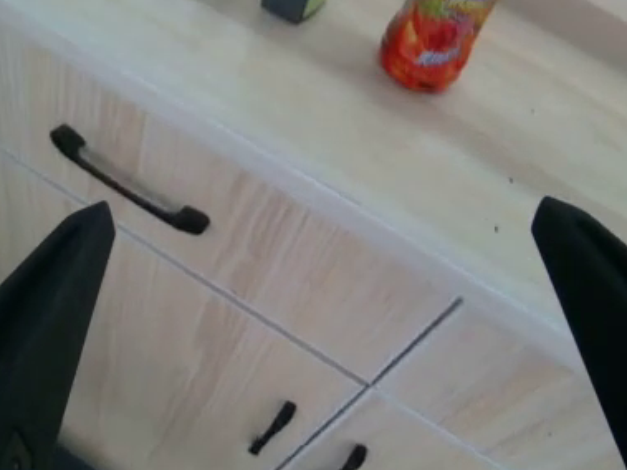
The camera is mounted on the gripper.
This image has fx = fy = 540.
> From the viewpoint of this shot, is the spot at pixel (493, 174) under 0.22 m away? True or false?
False.
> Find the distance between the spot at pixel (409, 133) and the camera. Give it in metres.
It's 0.386 m away.
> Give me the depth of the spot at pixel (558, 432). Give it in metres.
Around 0.363 m.
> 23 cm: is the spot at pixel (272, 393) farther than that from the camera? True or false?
True.
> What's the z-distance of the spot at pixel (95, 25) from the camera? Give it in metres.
0.352 m from the camera.
